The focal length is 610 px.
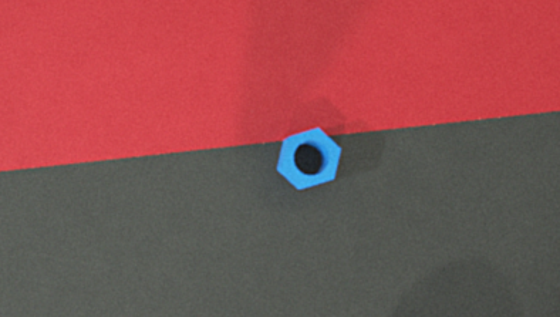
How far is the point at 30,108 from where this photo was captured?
18.3cm

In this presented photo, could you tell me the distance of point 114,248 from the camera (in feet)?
0.60

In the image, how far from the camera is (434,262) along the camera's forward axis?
20.1 centimetres

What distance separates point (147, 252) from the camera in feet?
0.61

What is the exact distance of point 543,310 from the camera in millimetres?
205

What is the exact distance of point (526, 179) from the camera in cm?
20.9
